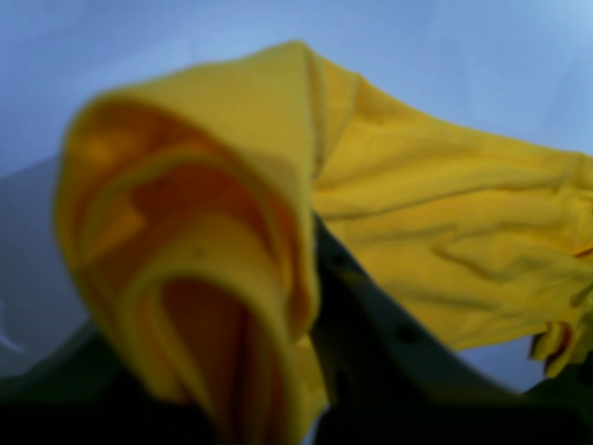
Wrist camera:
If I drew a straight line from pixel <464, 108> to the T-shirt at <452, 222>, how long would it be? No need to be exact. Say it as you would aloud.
three inches
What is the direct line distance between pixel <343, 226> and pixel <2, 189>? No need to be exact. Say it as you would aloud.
six inches
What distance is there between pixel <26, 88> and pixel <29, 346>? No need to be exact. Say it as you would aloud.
four inches
